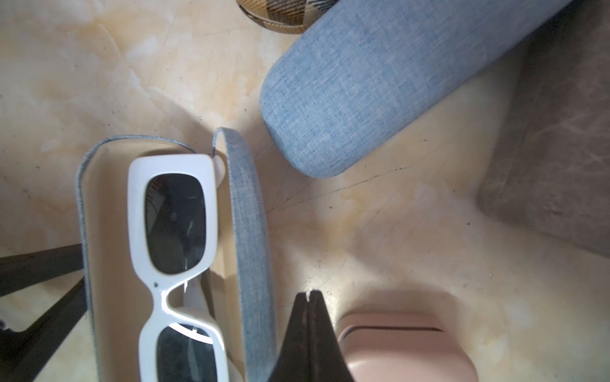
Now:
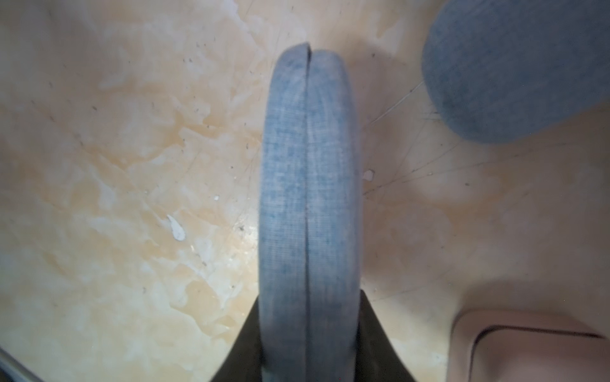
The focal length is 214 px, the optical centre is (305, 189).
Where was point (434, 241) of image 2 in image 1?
[311, 256]
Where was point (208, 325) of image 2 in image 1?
hidden
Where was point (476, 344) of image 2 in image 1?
[342, 341]
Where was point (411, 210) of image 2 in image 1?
[290, 232]
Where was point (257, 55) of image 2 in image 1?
[159, 118]
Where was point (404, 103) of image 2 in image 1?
[273, 145]
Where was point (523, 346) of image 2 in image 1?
[366, 343]
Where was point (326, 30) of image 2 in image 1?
[207, 93]
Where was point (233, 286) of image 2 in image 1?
hidden
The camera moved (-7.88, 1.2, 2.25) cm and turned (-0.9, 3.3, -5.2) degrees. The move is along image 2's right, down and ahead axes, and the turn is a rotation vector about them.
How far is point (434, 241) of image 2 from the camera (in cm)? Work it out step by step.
In image 1: (311, 256)
Lens distortion: small
Corrected for the turn = (311, 256) rotated by (0.9, -3.3, 5.2) degrees = (293, 252)
Disparity in x = 293 - 434 = -141 px
Pixels from centre = 293 - 305 = -12 px
Depth = (focal length * move right - pixels from centre * move ahead) / disparity = (214 * (-7.88) - (-12) * 2.25) / (-141) = (-1686.32 - (-27)) / (-141) = -1659.32 / (-141) = 11.8 cm
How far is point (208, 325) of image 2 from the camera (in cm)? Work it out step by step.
In image 1: hidden, so can't triangulate
Estimated depth ≈ 13.8 cm
